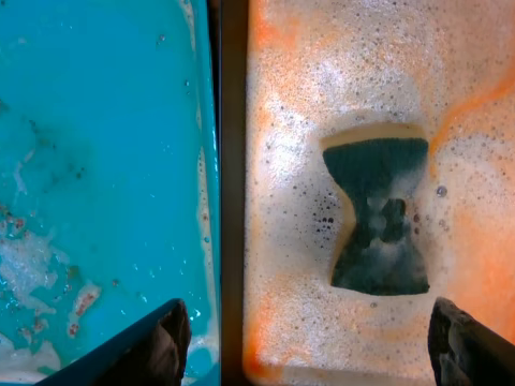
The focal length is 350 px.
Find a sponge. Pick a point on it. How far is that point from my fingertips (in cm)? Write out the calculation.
Where the fingertips would meet: at (306, 319), depth ≈ 9.5 cm
Sponge: at (376, 209), depth ≈ 18.0 cm
Ahead = object depth - fingertip depth = 18.0 - 9.5 = 8.5 cm
Right of the fingertips ≈ 3.6 cm
Down from the fingertips ≈ -2.6 cm
Straight-line distance = √(ahead² + right² + down²) = √(8.5² + 3.6² + (-2.6)²) = 9.6 cm
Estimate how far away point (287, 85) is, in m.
0.19
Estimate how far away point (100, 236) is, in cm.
22.6
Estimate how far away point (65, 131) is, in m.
0.21
